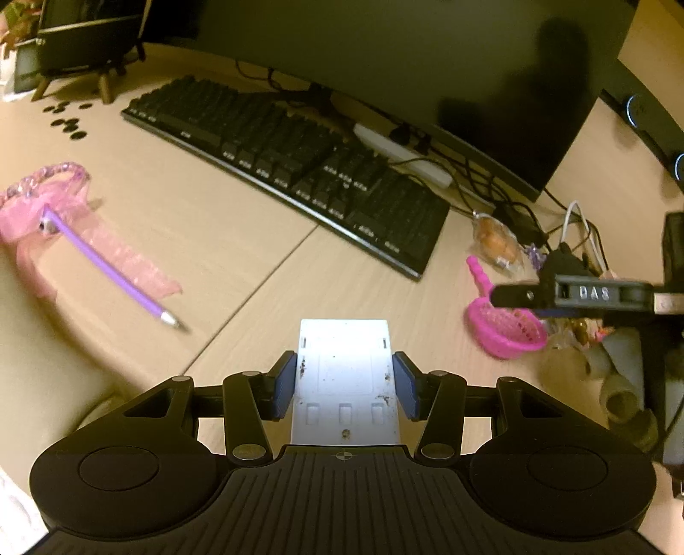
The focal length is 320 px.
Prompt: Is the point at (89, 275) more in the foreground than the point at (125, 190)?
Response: Yes

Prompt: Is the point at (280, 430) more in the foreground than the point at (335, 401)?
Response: No

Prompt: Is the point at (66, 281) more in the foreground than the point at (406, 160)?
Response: Yes

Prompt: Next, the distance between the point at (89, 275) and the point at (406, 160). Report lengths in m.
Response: 0.449 meters

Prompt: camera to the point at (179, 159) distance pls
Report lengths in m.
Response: 0.306 meters

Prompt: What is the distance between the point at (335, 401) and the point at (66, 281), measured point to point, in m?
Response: 0.210 meters

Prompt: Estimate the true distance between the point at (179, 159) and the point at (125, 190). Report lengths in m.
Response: 0.078 meters

